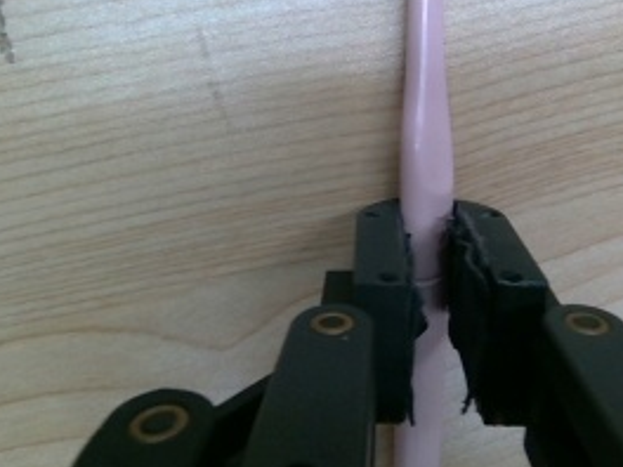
**Question:** Please tell me the depth of the pink toothbrush at pixel 423,133 as seen from the camera.
Options: 5.5 centimeters | 3.2 centimeters | 1.9 centimeters | 9.3 centimeters
**Answer:** 9.3 centimeters

**Question:** Please tell me the depth of the surface at 317,95 as seen from the camera.
Options: 9.9 centimeters | 1.5 centimeters | 2.8 centimeters | 5.3 centimeters
**Answer:** 9.9 centimeters

**Question:** Please tell me the depth of the surface at 357,34 as seen from the camera.
Options: 9.6 centimeters | 21.2 centimeters | 14.3 centimeters | 31.6 centimeters
**Answer:** 9.6 centimeters

